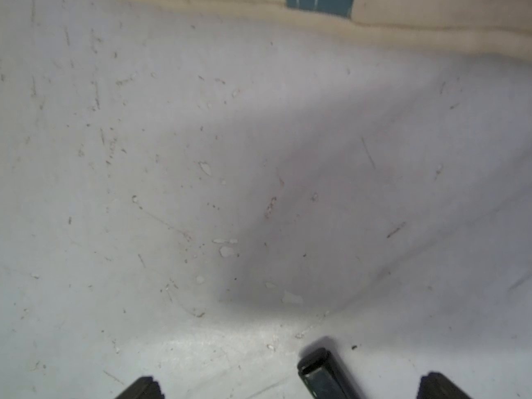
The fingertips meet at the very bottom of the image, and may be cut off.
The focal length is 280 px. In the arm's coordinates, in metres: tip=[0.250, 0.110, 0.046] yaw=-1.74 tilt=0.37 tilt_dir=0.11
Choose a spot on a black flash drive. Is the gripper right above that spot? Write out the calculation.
Black flash drive: at (320, 373)
Going straight down, the gripper lands at: (296, 341)
Offset right in the image ≈ 0.012 m
Offset up in the image ≈ -0.010 m
Image right, in the arm's axes = (cos(yaw), sin(yaw)) = (cos(-1.74), sin(-1.74)) = (-0.168, -0.986)
Image up, in the arm's axes = (-sin(yaw), cos(yaw)) = (0.986, -0.168)
Move = offset right × image right + offset up × image up = 0.012 × (-0.168, -0.986) + (-0.010) × (0.986, -0.168) = (-0.012, -0.010) m
Target = tip + move = (0.250, 0.110) + (-0.012, -0.010) = (0.238, 0.100) m
Distance to move = √((-0.012)² + (-0.010)²) = 0.016 m
Lined up (within 0.02 m)? 0.016 < 0.02, so yes
